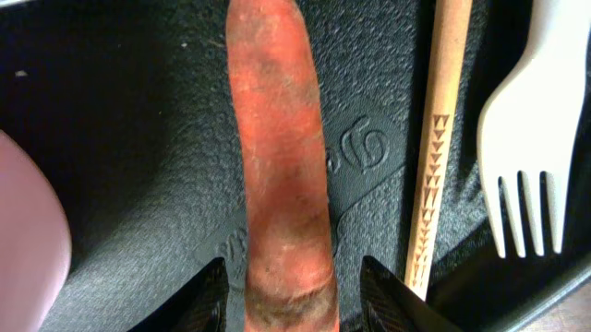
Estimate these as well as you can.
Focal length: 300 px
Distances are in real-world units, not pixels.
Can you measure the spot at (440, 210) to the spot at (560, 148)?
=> 3.6 cm
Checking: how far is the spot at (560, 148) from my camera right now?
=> 8.0 cm from the camera.
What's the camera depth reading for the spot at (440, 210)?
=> About 9.8 cm.
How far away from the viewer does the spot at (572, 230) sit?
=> About 8.6 cm from the camera.
